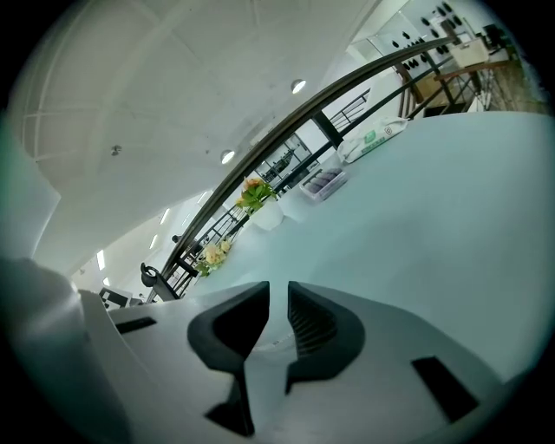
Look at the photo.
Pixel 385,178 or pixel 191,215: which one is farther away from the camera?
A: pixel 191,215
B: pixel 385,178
A
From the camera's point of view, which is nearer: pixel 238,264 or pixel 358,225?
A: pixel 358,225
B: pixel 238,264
A
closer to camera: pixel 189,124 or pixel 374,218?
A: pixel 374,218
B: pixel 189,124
A
